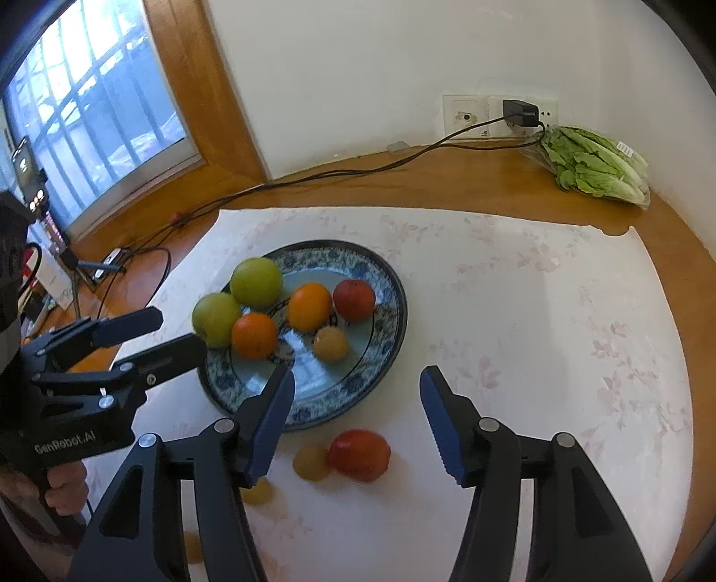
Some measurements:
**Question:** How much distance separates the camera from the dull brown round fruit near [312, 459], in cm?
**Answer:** about 13.5 cm

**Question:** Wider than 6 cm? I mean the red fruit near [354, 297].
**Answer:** nope

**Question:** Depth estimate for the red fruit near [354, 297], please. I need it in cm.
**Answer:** about 19.1 cm

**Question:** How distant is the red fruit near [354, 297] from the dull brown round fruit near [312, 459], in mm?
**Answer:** about 109 mm

